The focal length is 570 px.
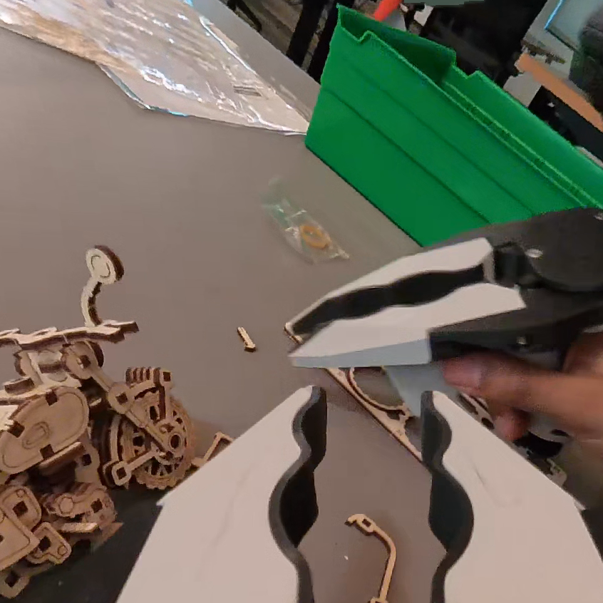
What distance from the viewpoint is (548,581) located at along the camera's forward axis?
0.226 feet

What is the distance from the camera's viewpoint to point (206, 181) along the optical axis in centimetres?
41.4

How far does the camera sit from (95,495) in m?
0.16

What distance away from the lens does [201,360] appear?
27.0 centimetres

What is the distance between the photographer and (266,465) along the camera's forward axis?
3.98 inches

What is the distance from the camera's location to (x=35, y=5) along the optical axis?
512mm

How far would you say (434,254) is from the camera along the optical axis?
284 mm
